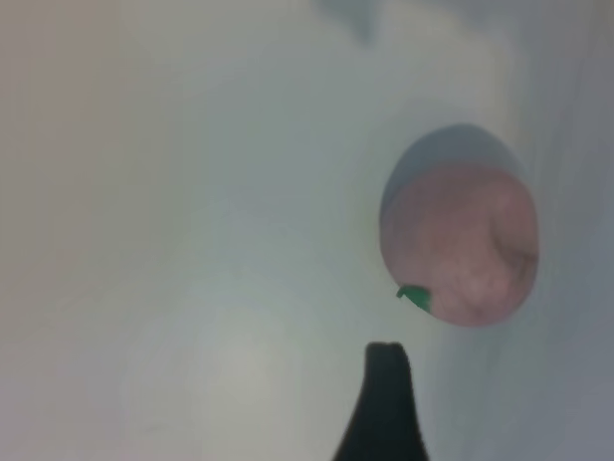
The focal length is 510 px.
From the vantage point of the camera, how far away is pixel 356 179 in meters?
0.244

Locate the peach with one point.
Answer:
(459, 243)

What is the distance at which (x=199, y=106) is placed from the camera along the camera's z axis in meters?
0.237

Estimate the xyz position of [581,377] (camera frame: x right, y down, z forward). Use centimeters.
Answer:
(14.1, 7.6, 26.4)

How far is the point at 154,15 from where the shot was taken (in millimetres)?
230

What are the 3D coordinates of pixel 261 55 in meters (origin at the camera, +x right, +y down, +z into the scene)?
(-0.021, -0.080, 0.234)

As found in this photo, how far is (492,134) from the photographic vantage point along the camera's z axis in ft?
0.786

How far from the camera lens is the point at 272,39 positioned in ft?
0.764

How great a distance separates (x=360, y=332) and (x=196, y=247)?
0.092 metres

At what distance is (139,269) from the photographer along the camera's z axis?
0.250 meters

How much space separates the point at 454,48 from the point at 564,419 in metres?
0.196

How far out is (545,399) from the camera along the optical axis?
265 millimetres

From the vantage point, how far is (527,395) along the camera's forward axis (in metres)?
0.265

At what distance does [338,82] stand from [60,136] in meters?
0.131

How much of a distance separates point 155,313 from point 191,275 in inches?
1.03
